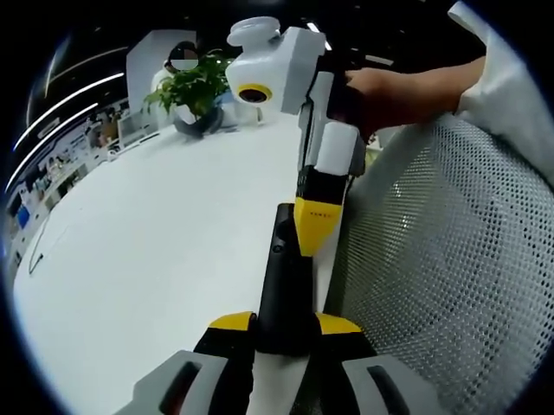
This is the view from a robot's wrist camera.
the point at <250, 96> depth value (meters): 0.121
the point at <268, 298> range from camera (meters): 0.122
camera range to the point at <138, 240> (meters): 0.180
